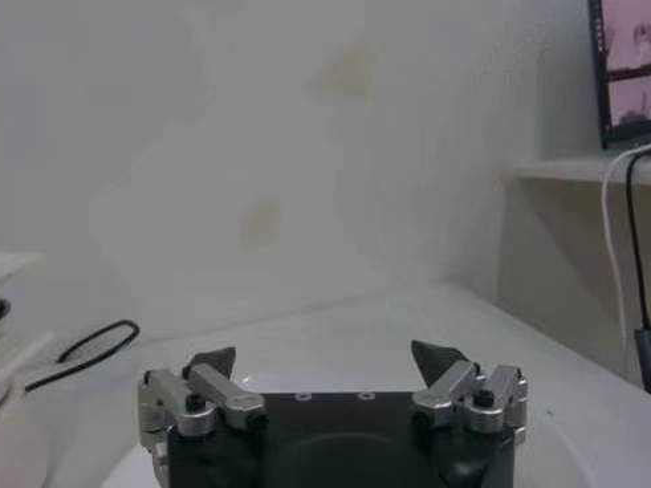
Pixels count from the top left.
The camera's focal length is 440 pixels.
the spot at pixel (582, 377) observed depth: 15.5 inches.
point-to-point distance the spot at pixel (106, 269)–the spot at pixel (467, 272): 21.1 inches.
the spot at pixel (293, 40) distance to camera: 22.8 inches.
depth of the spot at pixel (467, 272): 27.6 inches.
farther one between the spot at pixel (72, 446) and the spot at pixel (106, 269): The spot at pixel (106, 269).
